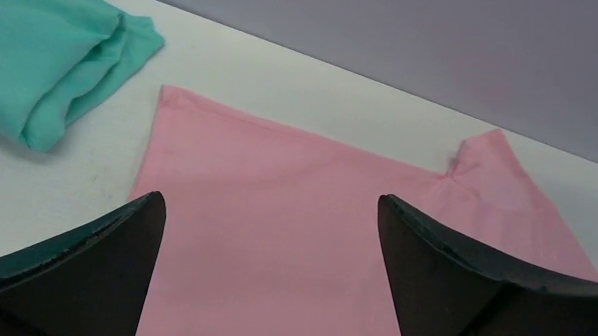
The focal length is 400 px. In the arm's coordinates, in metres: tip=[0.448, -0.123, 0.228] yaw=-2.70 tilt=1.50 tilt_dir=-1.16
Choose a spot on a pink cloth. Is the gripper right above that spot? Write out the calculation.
Pink cloth: pixel (267, 271)
Spot straight below the gripper: (174, 317)
Gap right in the picture ~ 0.076 m
Gap up in the picture ~ 0.048 m
Picture right, in the arm's axes = (cos(yaw), sin(yaw)) = (cos(-2.70), sin(-2.70)) = (-0.904, -0.427)
Picture up, in the arm's axes = (-sin(yaw), cos(yaw)) = (0.427, -0.904)
Move = gap right * picture right + gap up * picture up = 0.076 * (-0.904, -0.427) + 0.048 * (0.427, -0.904) = (-0.048, -0.076) m
Target = tip + move = (0.448, -0.123) + (-0.048, -0.076) = (0.400, -0.199) m
Distance to move = sqrt((-0.048)**2 + (-0.076)**2) = 0.090 m
Lined up (within 0.02 m)? 0.090 >= 0.02, so no
